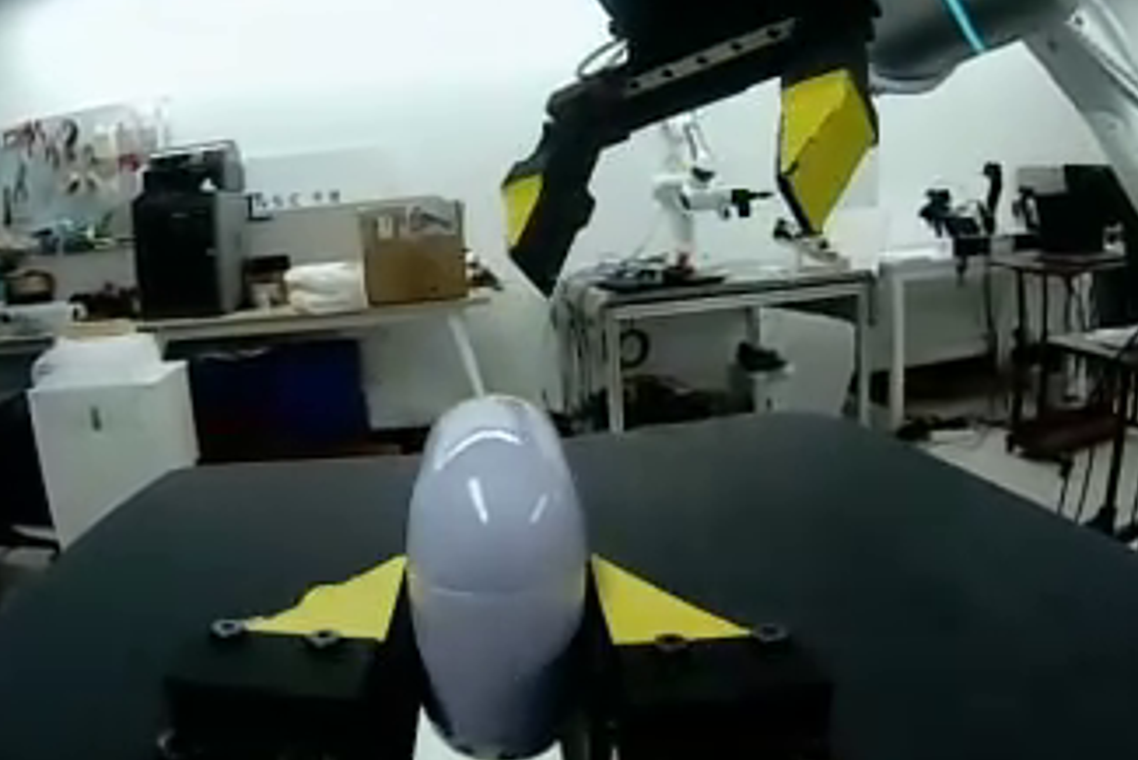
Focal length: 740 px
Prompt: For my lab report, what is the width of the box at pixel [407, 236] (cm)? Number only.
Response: 34.6

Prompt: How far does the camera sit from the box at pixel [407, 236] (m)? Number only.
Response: 2.487

